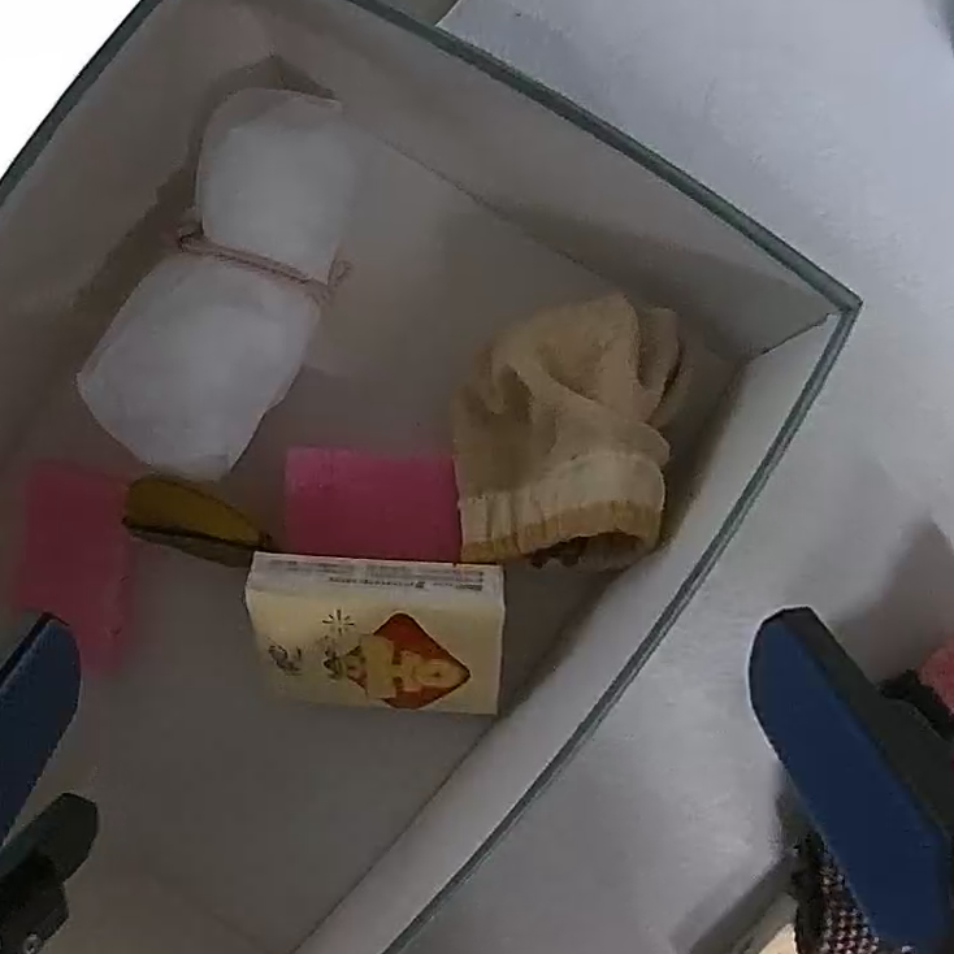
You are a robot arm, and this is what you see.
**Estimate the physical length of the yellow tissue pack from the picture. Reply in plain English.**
71 mm end to end.

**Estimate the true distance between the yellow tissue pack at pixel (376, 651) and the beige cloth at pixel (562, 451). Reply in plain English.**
Around 76 mm.

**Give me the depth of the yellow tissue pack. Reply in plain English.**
The yellow tissue pack sits about 216 mm away.

